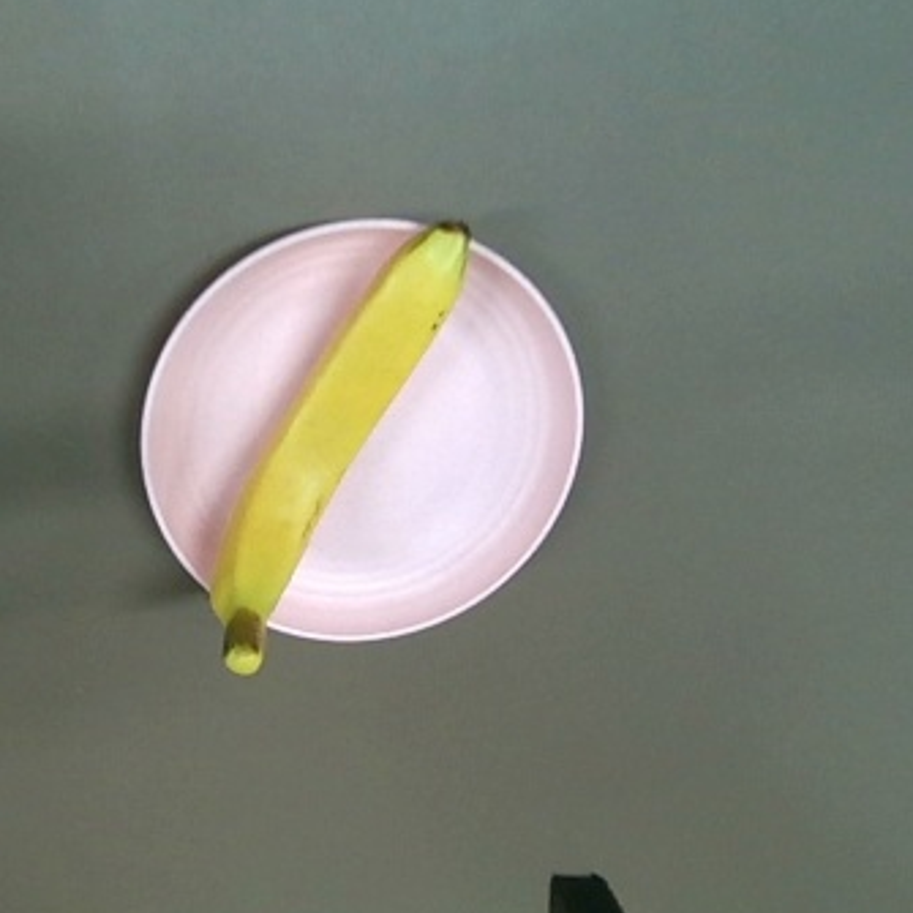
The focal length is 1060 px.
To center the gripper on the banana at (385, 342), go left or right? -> Right
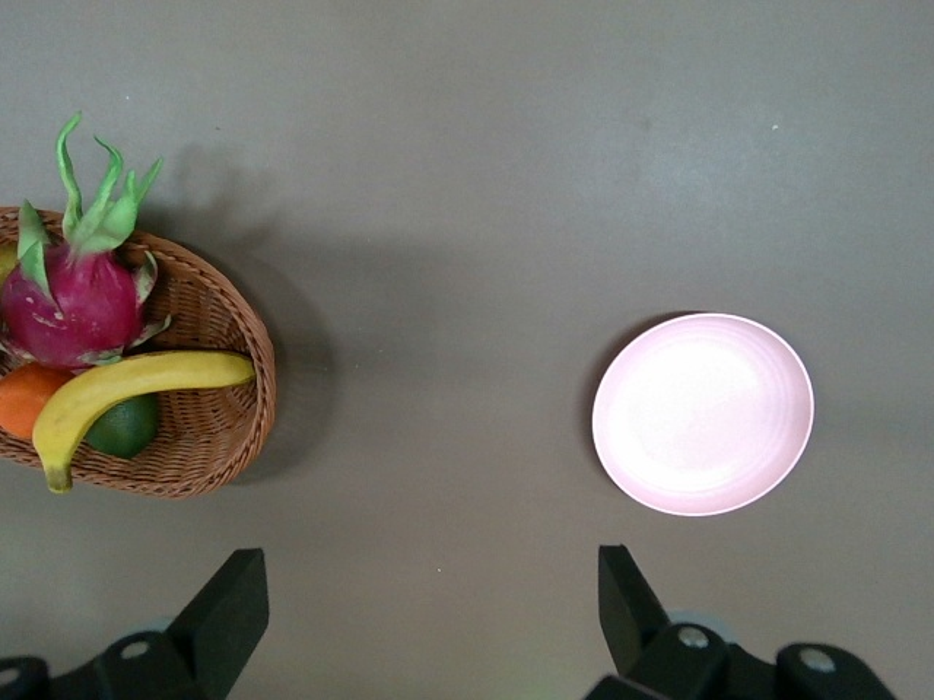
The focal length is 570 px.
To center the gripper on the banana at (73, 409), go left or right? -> Left
